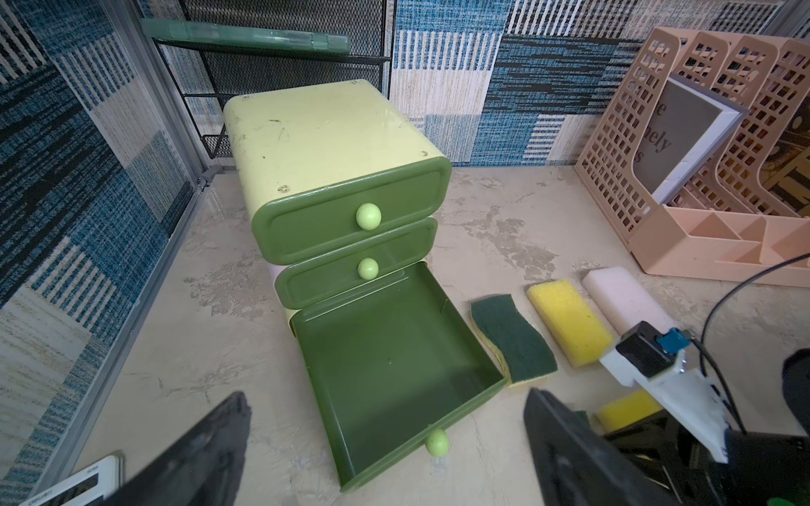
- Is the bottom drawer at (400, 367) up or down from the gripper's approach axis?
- Down.
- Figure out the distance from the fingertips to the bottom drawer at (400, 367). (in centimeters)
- 28.6 centimeters.
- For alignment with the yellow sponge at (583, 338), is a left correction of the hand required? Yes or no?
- No.
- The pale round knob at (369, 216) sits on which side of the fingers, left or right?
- Left.
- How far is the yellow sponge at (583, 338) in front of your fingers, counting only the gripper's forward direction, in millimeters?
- 228 millimeters.
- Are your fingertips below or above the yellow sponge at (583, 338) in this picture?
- Below.
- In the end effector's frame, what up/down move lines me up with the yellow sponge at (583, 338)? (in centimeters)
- Down by 19.1 centimeters.
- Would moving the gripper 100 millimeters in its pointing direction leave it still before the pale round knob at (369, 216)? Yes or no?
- Yes.
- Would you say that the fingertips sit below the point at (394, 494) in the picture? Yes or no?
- No.
